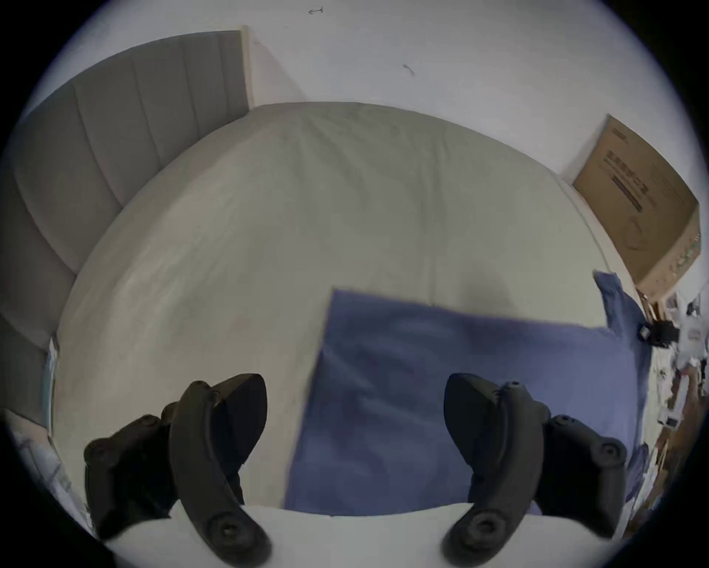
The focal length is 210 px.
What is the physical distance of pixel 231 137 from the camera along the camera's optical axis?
354 mm

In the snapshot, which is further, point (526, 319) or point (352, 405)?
point (526, 319)

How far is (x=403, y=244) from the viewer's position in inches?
7.68

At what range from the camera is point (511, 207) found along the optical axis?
26.9 cm

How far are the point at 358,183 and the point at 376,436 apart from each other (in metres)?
0.262

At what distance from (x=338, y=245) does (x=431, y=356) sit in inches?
4.79

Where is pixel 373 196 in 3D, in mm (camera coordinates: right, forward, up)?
(22, 234, 104)

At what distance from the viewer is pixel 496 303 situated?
168 millimetres

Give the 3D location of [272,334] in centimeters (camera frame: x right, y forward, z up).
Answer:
(-5.9, 14.1, -3.6)

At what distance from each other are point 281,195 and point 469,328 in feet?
0.789

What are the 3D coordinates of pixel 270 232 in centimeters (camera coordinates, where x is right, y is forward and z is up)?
(-8.3, 19.2, 5.2)

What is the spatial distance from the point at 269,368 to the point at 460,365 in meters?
0.137

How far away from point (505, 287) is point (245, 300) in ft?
0.797

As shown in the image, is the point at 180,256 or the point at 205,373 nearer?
the point at 205,373

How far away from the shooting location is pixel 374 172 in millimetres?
267

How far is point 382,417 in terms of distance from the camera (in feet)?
0.380

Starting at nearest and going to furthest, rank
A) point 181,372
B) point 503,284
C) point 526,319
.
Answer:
point 181,372 → point 526,319 → point 503,284

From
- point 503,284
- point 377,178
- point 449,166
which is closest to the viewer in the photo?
point 503,284

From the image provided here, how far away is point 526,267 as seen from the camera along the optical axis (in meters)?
0.198

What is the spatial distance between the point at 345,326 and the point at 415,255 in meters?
0.095

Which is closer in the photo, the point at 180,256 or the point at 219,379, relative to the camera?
the point at 219,379

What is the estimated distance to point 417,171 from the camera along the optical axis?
0.920ft

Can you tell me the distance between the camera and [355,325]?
0.148 meters
